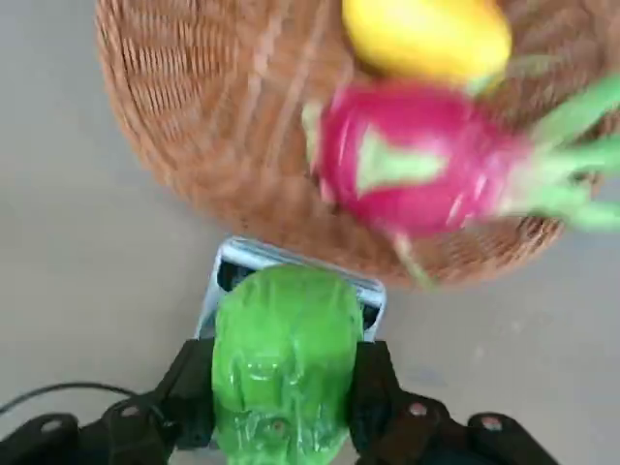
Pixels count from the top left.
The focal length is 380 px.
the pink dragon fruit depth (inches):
7.4
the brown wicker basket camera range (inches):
11.6
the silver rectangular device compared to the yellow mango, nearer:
yellow mango
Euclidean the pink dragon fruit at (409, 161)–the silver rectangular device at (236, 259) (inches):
6.9
